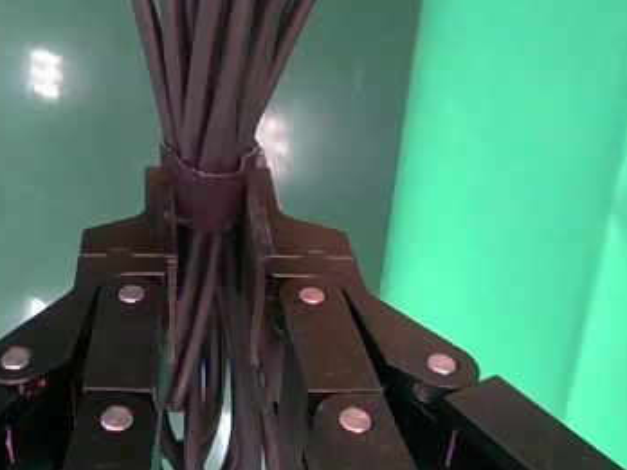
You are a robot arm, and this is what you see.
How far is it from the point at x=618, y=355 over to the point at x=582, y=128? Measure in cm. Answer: 11.8 cm
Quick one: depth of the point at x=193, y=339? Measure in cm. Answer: 15.9 cm
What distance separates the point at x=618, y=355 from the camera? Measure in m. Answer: 0.437 m
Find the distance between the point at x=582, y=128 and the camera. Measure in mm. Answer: 410 mm
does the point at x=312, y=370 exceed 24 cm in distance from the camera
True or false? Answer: False
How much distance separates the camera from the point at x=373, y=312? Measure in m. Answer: 0.126 m
